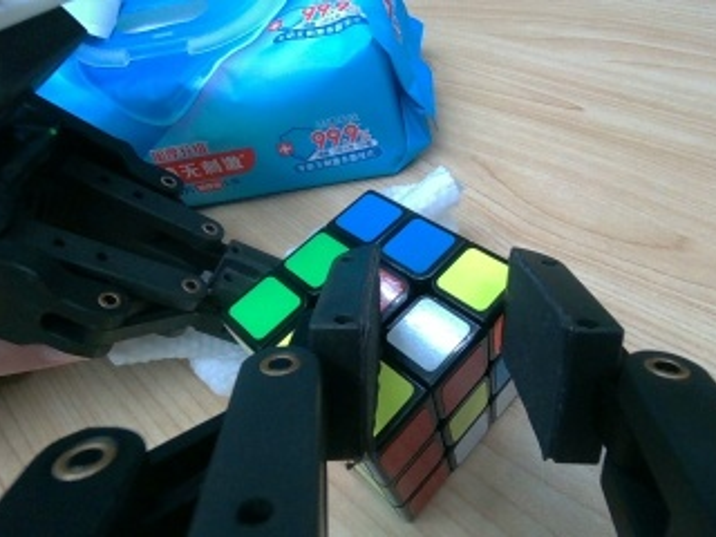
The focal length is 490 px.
Let me know the depth of the surface at [665, 126]. (in cm) Format: JSON
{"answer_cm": 21.2}
Say which is nearer to the lens: the surface at [218, 81] or the surface at [426, 283]. Format: JSON
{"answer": "surface at [426, 283]"}
From the camera, how far is the surface at [312, 193]? (in cm) Format: JSON
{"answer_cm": 23.7}
What's the camera's distance to the surface at [229, 151]? (in cm) Format: JSON
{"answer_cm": 21.4}
Which lies at the greater depth: the surface at [444, 27] or the surface at [298, 356]? Format: JSON
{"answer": "surface at [444, 27]"}
